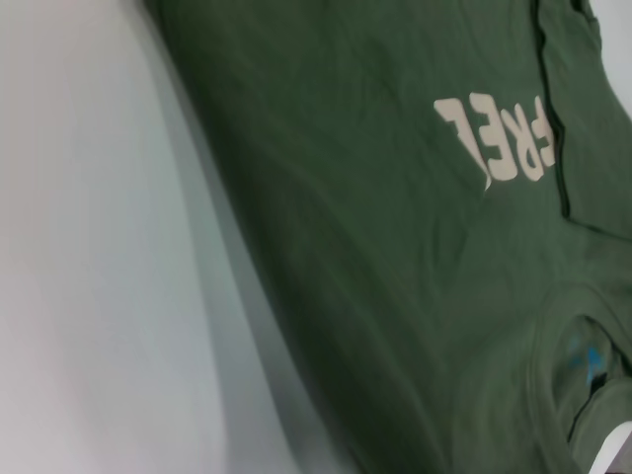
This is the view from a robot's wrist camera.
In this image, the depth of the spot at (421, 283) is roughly 10in.
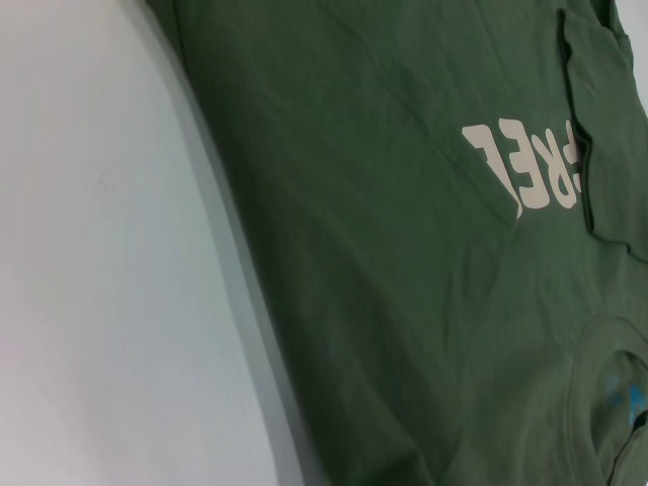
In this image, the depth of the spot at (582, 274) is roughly 14in.
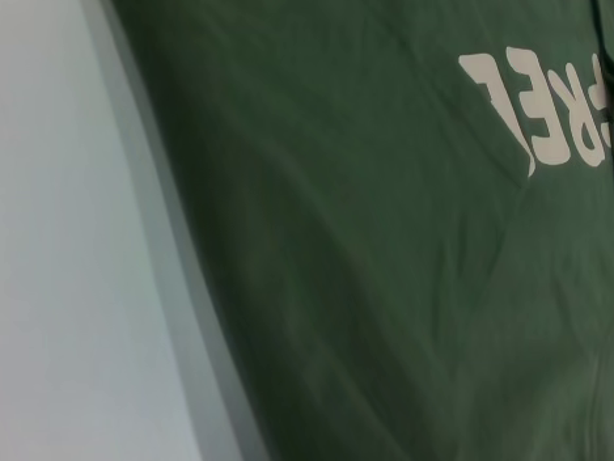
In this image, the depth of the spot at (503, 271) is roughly 12in.
